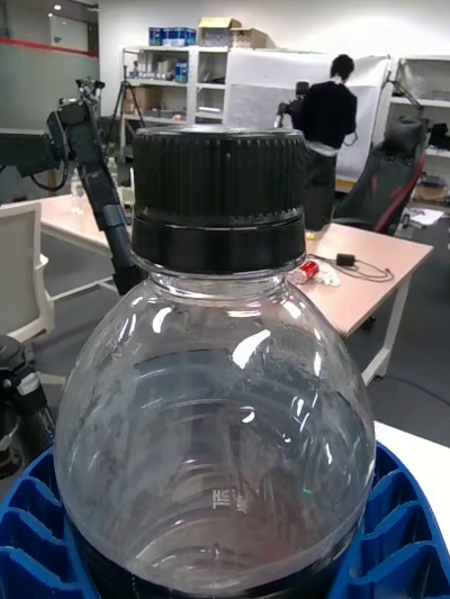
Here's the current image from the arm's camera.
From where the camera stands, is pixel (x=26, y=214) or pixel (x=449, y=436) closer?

Pixel (x=26, y=214).

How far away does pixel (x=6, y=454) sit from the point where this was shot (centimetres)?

69 centimetres.

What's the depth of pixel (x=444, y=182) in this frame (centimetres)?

334 centimetres.

